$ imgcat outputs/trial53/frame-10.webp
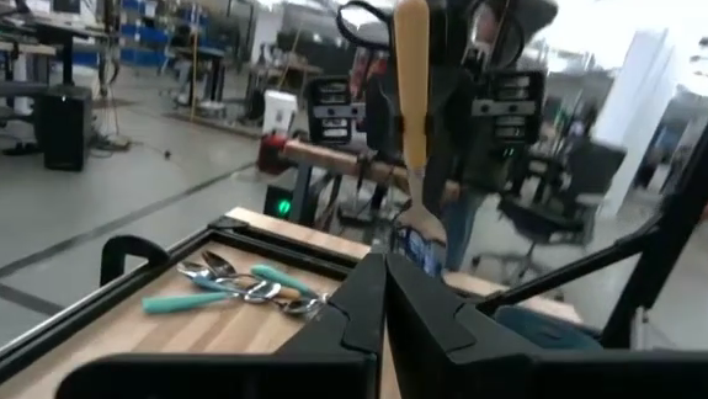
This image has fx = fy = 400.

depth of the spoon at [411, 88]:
0.24 m
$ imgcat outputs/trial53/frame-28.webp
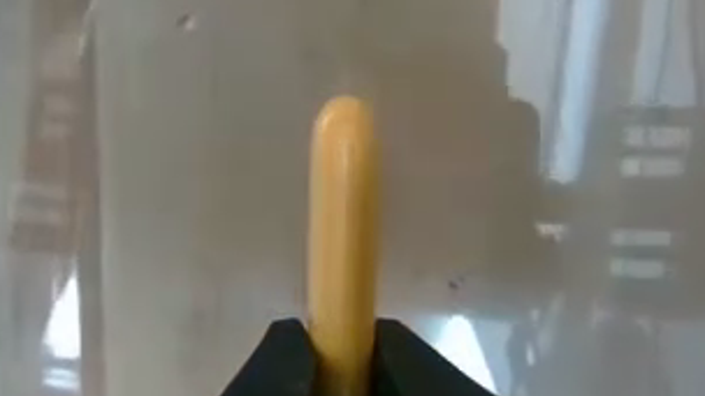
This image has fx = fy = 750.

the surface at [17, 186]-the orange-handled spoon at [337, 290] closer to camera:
the orange-handled spoon at [337, 290]
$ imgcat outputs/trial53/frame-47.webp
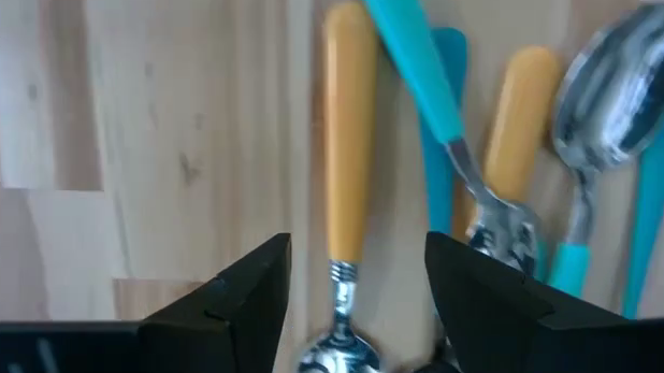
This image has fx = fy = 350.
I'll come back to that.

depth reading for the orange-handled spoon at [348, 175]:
0.14 m
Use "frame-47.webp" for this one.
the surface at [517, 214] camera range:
0.14 m
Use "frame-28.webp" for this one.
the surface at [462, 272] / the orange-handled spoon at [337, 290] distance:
0.04 m
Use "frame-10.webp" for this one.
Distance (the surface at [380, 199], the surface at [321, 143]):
2.68 m
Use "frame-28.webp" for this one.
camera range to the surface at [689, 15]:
0.11 m
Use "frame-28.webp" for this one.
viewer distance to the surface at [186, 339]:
0.13 m
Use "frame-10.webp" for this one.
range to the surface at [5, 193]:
2.55 m
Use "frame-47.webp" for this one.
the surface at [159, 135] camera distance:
0.15 m
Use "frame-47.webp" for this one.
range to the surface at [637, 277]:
0.15 m
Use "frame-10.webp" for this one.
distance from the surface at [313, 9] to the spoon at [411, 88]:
5.29 m
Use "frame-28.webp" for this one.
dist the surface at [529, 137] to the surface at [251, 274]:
0.05 m
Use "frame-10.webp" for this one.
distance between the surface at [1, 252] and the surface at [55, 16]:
2.64 m
